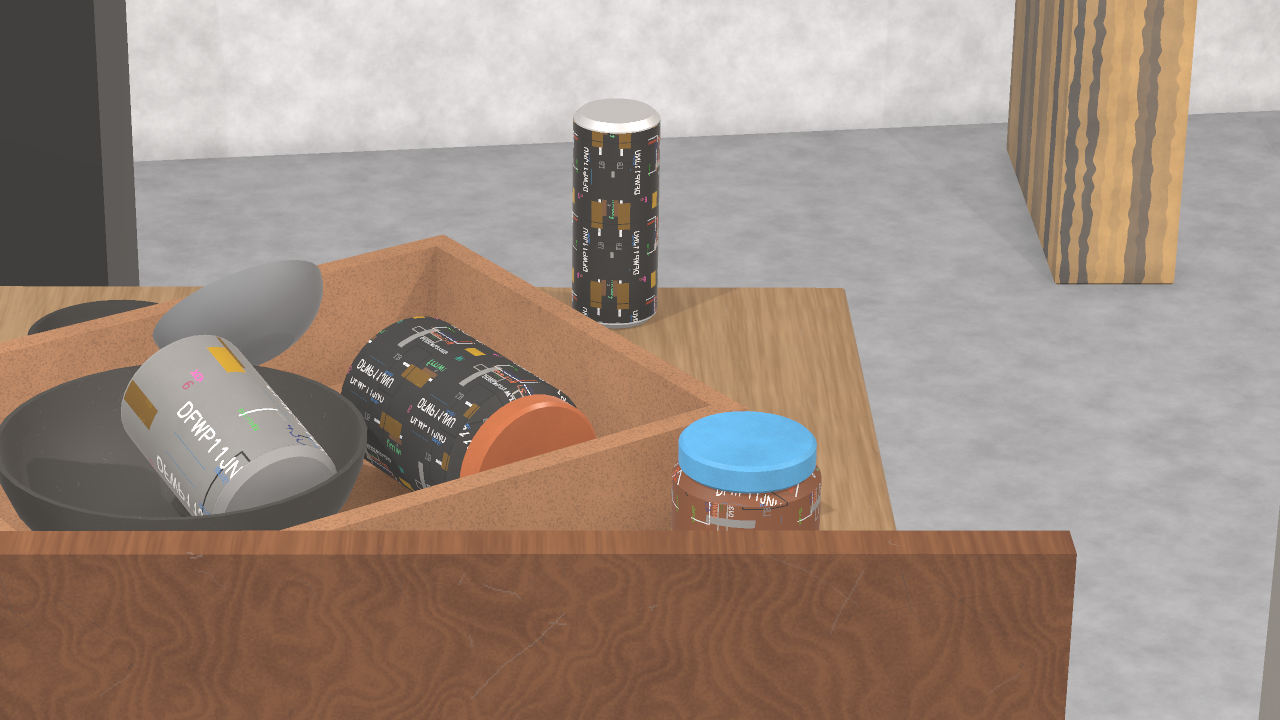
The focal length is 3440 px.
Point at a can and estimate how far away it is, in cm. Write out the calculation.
Position in the image: (218, 429)
Endpoints: (162, 478), (273, 391)
Apparent size = √((273 − 162)² + (478 − 391)²) = 141 px
Actual size ≈ 7.3 cm
Distance = focal length × actual size / apparent size = 3440 × 7.3 / 141 = 178.1 cm
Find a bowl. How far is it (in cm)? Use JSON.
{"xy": [250, 309], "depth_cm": 187.2}
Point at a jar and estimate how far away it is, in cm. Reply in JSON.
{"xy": [452, 405], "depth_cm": 181.9}
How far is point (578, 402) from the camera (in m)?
1.949
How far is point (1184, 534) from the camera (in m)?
3.921
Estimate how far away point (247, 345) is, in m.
1.890
